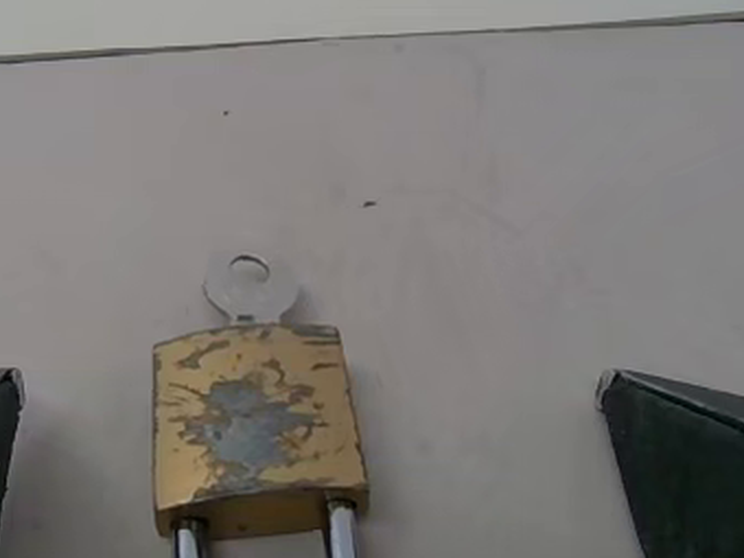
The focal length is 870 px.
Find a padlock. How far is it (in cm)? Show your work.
Pixel: (259, 454)
Edges: (154, 471), (364, 471)
Size in the image = 364 - 154 = 210 px
True size ~ 2.4 cm
Distance from the camera = focal length * true size / size in the image = 870 * 2.4 / 210 = 9.9 cm
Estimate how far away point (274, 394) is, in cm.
10.3
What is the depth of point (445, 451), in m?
0.11
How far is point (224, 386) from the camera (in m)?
0.10
